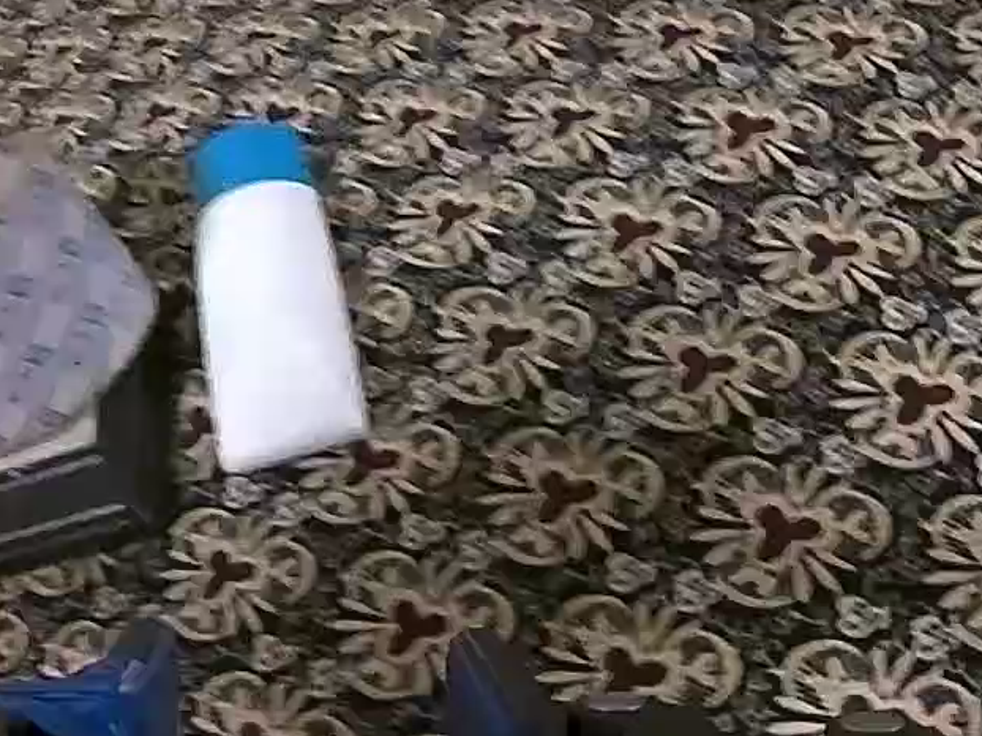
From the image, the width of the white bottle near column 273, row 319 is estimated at 4.4 cm.
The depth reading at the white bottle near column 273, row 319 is 32.7 cm.
